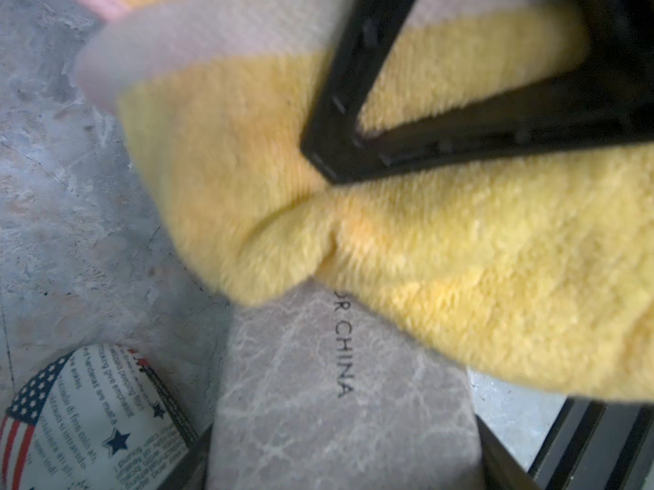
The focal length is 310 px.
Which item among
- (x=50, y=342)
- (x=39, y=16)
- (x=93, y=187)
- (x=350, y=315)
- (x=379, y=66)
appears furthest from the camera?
(x=39, y=16)

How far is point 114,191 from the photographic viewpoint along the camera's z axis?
19.2 centimetres

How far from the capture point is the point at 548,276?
0.213 feet

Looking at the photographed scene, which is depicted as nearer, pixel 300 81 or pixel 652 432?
pixel 300 81

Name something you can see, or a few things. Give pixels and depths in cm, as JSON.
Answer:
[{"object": "flag-and-newsprint case", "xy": [88, 429], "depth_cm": 12.8}, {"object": "grey marbled eyeglass case", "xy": [339, 400], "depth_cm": 7.4}, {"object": "yellow cloth", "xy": [509, 274], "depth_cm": 6.7}]

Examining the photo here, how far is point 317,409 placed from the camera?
0.074 metres

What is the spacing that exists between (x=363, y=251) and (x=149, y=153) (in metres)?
0.068

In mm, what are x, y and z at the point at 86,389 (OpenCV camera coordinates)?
(-99, 56, 134)

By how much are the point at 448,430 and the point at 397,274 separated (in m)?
0.037

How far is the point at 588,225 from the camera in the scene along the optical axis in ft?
0.195

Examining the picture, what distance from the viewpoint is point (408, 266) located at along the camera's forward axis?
7.1 cm

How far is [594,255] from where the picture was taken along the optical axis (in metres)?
0.060

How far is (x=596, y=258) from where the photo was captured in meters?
0.060

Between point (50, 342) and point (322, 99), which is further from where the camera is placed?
point (50, 342)

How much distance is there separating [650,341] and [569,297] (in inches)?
0.71

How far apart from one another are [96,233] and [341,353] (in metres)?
0.173

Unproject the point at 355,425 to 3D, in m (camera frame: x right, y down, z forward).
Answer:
(0.007, 0.040, 0.072)

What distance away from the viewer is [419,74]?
0.202 feet
